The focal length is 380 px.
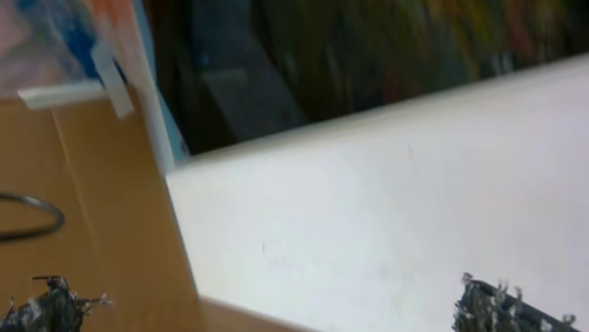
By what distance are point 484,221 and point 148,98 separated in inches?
34.08

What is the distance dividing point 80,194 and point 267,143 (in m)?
0.485

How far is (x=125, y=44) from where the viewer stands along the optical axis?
990mm

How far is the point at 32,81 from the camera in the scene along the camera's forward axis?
0.825m

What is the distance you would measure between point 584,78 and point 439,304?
0.315m

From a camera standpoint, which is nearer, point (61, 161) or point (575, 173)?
point (575, 173)

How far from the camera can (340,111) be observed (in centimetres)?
151.8

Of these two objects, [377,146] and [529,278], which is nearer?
[529,278]

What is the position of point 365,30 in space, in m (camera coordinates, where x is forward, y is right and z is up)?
(1.701, 0.299, 0.585)

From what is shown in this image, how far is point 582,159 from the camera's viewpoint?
0.394m

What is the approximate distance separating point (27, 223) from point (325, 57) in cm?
113.7

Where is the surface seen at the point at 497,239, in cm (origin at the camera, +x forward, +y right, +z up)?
(46.1, 23.5, -8.6)

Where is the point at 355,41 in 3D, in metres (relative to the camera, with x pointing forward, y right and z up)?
(1.645, 0.251, 0.518)

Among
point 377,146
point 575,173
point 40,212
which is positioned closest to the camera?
point 575,173

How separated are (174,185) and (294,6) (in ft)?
2.672

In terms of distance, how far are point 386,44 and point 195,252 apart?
1.314 metres

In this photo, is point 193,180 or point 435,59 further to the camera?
point 435,59

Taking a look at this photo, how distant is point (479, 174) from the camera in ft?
1.511

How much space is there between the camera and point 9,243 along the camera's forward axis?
744 mm

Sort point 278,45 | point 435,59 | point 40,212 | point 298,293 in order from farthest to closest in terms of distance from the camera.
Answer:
point 435,59 → point 278,45 → point 40,212 → point 298,293

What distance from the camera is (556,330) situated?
0.227 feet

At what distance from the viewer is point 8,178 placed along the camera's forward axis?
0.760 m

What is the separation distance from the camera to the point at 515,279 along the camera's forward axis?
45.8 cm
